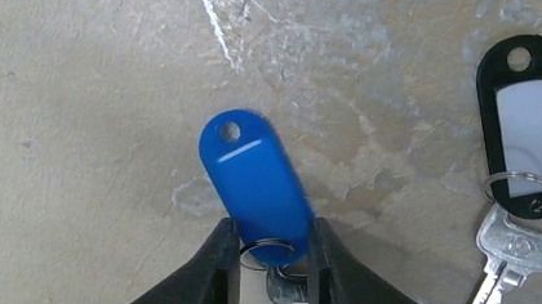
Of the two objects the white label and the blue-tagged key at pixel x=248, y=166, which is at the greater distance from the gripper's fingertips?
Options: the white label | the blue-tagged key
the white label
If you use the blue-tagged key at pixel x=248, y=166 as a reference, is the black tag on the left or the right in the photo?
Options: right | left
right
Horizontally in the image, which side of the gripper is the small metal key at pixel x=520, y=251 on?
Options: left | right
right
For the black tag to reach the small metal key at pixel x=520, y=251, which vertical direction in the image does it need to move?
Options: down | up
down
